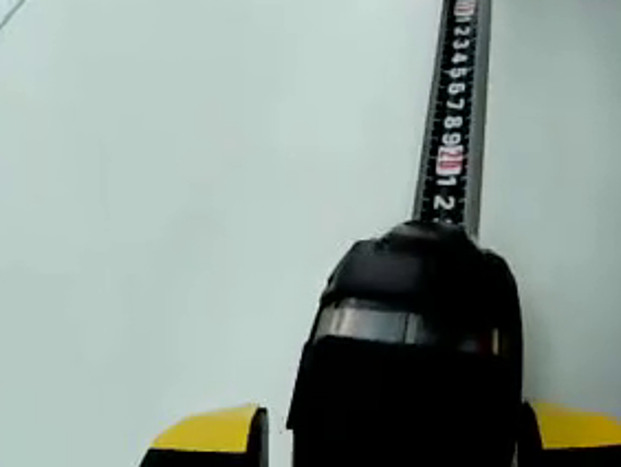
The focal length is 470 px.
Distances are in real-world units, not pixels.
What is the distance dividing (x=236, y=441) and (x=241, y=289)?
99 millimetres

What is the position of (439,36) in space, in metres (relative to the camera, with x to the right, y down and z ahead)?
(0.065, -0.104, 0.224)

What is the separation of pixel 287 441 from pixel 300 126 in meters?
0.138

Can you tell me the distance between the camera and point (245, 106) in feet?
0.760

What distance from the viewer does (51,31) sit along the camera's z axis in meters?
0.321

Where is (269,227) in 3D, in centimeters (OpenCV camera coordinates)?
(-1.7, -0.2, 19.8)

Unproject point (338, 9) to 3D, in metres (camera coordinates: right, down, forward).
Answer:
(0.012, -0.129, 0.251)

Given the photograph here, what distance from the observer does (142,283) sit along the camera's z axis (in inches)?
7.91

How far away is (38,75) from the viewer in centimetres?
29.6

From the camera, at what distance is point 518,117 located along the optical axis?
0.195 meters

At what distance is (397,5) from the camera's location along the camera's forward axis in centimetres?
24.4

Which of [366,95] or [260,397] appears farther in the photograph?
[366,95]

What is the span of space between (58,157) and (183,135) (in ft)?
0.292

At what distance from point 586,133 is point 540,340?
101 millimetres

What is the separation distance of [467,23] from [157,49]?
190mm

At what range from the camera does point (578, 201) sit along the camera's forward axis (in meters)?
0.172

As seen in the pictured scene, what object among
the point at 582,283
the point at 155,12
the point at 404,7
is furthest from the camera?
the point at 155,12

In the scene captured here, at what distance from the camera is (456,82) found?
0.208 metres

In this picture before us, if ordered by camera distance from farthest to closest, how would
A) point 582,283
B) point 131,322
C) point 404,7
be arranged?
point 404,7 → point 131,322 → point 582,283

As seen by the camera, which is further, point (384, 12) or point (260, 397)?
point (384, 12)

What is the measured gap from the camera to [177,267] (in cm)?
20.0

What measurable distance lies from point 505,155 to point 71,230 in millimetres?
216

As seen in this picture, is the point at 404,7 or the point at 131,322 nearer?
the point at 131,322
